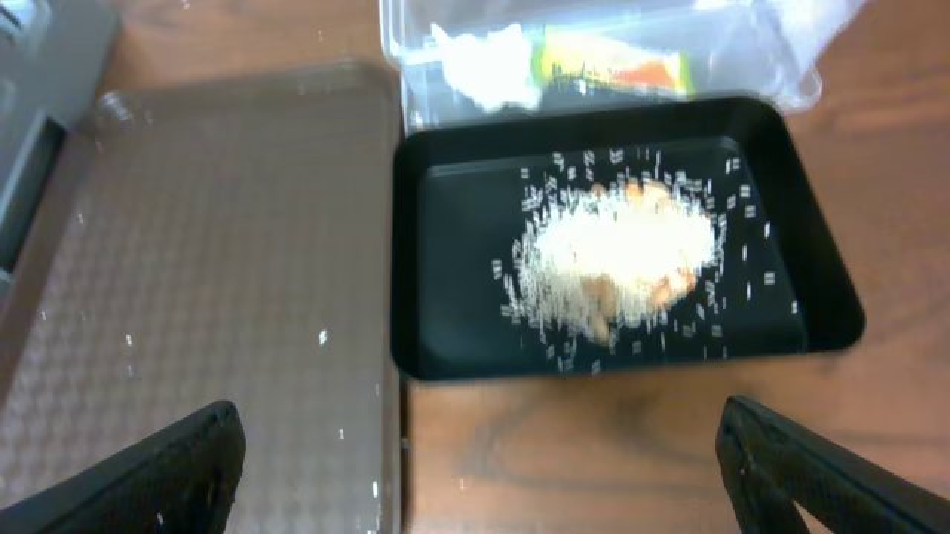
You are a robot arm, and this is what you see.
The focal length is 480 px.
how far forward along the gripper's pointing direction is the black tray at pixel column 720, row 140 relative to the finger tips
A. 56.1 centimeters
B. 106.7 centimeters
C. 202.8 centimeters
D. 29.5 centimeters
D
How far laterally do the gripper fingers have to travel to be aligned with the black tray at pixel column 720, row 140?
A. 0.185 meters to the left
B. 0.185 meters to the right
B
